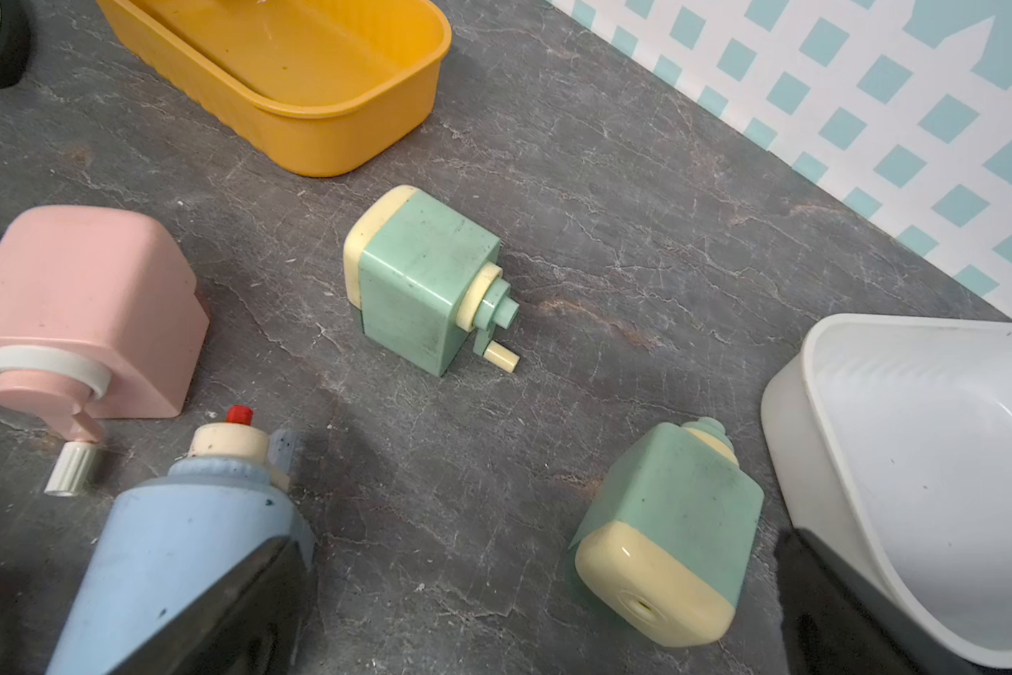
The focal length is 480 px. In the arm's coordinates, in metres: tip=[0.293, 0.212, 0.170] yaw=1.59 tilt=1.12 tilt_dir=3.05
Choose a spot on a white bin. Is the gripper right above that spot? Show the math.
White bin: at (972, 463)
Going straight down, the gripper lands at: (458, 639)
Error right in the picture ≈ 0.348 m
Error up in the picture ≈ 0.102 m
Picture right, in the arm's axes = (cos(yaw), sin(yaw)) = (cos(1.59), sin(1.59)) = (-0.019, 1.000)
Picture up, in the arm's axes = (-sin(yaw), cos(yaw)) = (-1.000, -0.019)
Move = error right × picture right + error up × picture up = 0.348 × (-0.019, 1.000) + 0.102 × (-1.000, -0.019) = (-0.109, 0.346) m
Target = tip + move = (0.293, 0.212) + (-0.109, 0.346) = (0.184, 0.558) m
Length of the move = √((-0.109)² + 0.346²) = 0.363 m
Lined up (within 0.02 m)? 0.363 ≥ 0.02, so no
